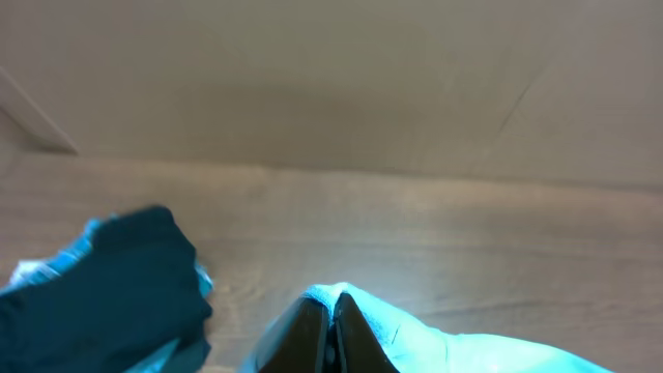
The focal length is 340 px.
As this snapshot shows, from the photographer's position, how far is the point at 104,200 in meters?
0.635

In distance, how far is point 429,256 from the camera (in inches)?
24.57

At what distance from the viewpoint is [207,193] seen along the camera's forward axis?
660 mm

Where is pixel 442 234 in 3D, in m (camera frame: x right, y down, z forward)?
(0.213, 0.091, 0.650)

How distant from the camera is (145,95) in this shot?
0.551m

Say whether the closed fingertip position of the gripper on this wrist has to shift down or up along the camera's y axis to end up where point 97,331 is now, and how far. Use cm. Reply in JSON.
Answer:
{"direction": "down", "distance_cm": 11.9}

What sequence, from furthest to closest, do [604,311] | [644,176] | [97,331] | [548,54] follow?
[644,176], [604,311], [548,54], [97,331]

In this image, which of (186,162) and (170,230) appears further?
(186,162)

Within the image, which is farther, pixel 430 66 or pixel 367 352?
pixel 430 66

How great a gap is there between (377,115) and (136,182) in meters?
0.485

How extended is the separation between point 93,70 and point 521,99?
2.243 ft

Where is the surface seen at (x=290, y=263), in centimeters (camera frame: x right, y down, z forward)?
(-7.4, 13.5, 59.7)

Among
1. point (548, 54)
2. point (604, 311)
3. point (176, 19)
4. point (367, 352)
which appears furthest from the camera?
point (604, 311)

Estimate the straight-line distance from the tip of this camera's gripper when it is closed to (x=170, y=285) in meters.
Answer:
0.356

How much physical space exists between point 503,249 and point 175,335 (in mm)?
575

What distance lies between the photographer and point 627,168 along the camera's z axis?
2.293 ft

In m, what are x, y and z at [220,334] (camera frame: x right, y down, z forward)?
(-0.177, 0.231, 0.526)

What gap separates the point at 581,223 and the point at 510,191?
152 millimetres

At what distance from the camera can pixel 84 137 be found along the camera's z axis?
636 mm

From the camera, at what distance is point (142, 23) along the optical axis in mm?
448

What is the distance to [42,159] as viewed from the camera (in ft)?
2.206

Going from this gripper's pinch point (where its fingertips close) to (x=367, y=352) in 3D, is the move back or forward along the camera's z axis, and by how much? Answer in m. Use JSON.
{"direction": "back", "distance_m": 0.035}

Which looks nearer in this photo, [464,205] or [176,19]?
[176,19]

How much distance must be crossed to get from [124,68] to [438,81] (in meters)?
0.483

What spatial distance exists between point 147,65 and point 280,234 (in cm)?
34.8

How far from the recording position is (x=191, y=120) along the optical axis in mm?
598

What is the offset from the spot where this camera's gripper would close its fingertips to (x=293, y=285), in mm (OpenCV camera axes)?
(-66, 134, 481)
